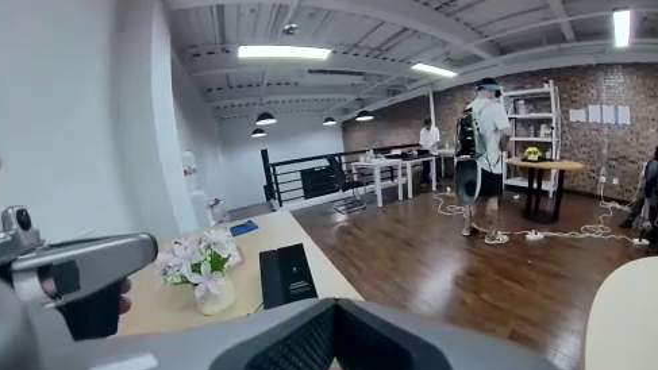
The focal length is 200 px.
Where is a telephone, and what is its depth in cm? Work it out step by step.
Position in the image: (289, 272)
Endpoints: (261, 281), (310, 269)
Apparent size = √((310 − 261)² + (281 − 269)²) = 50 px
Physical size ≈ 11.7 cm
Depth = focal length × physical size ÷ apparent size = 200 × 11.7 ÷ 50 = 46.8 cm
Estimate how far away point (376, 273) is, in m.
1.683
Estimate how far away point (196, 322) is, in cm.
37.0
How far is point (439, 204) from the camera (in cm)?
314.3
